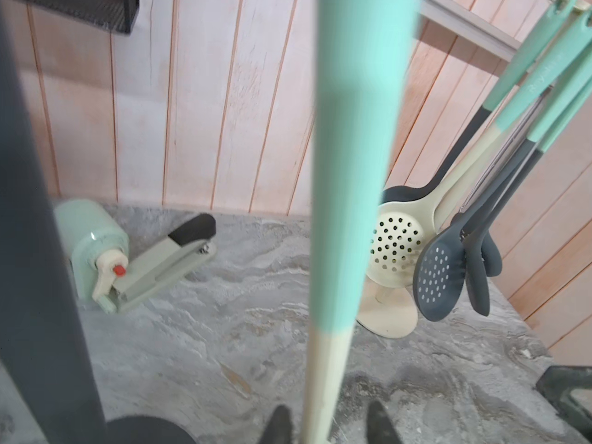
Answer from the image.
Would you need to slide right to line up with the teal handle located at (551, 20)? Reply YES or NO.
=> YES
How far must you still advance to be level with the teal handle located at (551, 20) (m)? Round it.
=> About 0.25 metres
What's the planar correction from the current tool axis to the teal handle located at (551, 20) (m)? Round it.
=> Right 0.19 metres, up 0.13 metres
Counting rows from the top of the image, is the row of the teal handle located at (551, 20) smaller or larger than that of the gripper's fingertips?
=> Smaller
